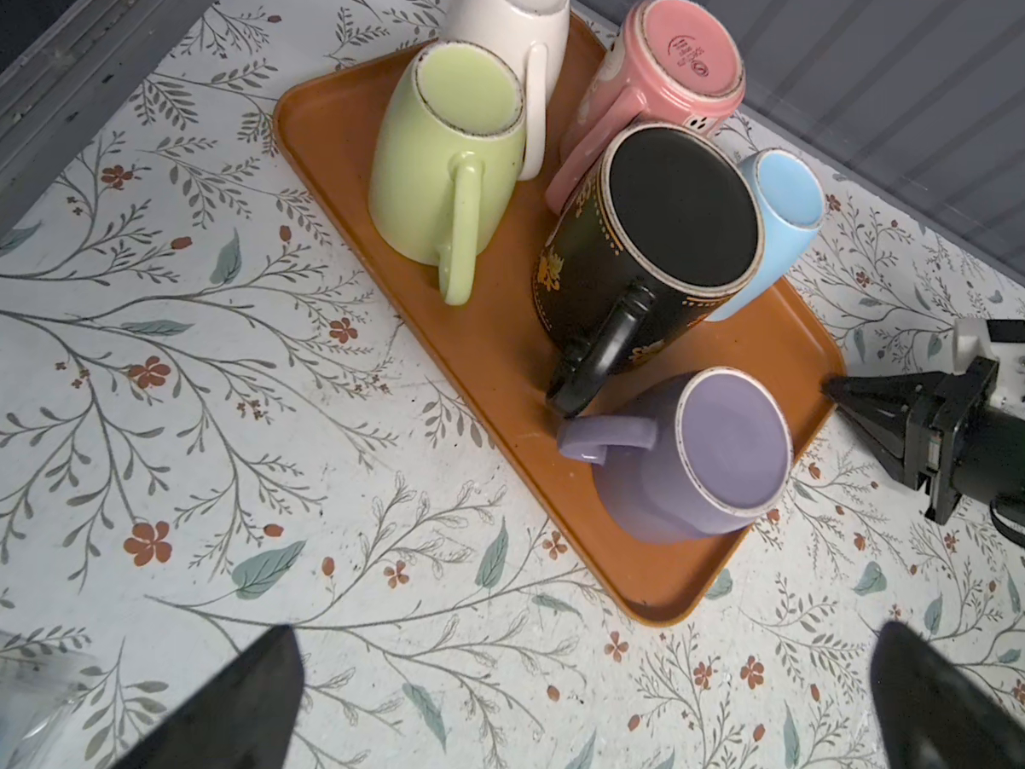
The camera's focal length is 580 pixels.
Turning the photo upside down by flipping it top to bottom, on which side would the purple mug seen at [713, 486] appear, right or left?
Right.
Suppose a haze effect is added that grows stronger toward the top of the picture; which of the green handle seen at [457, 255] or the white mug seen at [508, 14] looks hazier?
The white mug.
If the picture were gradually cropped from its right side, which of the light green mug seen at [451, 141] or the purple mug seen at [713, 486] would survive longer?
The light green mug.
